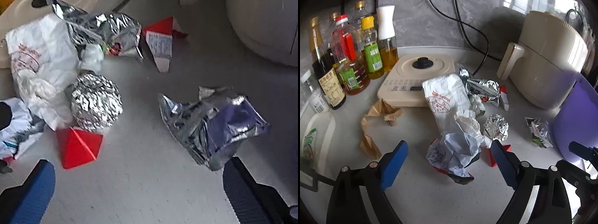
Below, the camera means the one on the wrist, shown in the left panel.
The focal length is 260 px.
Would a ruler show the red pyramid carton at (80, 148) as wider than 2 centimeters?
yes
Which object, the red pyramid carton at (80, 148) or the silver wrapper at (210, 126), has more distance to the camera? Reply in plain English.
The red pyramid carton is the more distant one.
